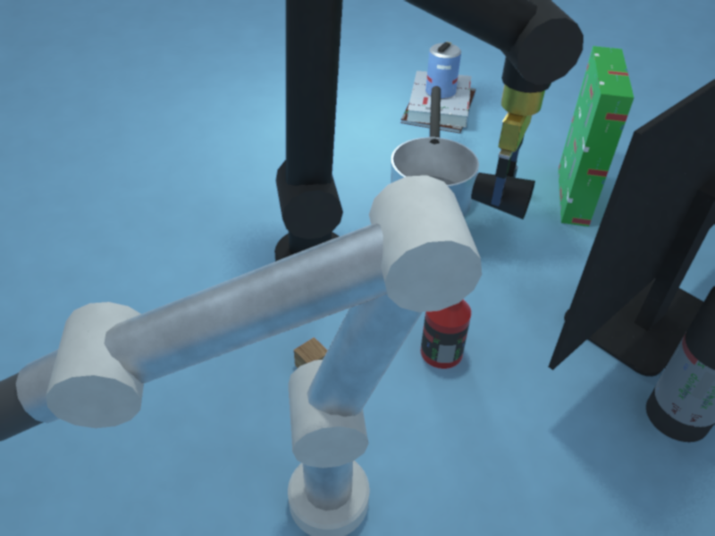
Estimate the distance from the camera to the monitor located at (649, 242). Use a full sentence.
The camera sees the monitor located at (649, 242) at a depth of 82.9 cm.
Estimate the distance from the camera to the box located at (593, 134). Use a full sentence.
The camera sees the box located at (593, 134) at a depth of 110.0 cm.
Estimate the distance from the camera to the can located at (443, 70). Use a full sentence.
The camera sees the can located at (443, 70) at a depth of 146.0 cm.
Estimate the distance from the camera to pixel (217, 210). Use a full sentence.
The camera sees pixel (217, 210) at a depth of 124.9 cm.
Estimate the distance from the camera to the cup located at (510, 194). Use a full sentence.
The camera sees the cup located at (510, 194) at a depth of 108.1 cm.
Estimate the distance from the camera to pixel (672, 144). Use a full sentence.
The camera sees pixel (672, 144) at a depth of 67.3 cm.
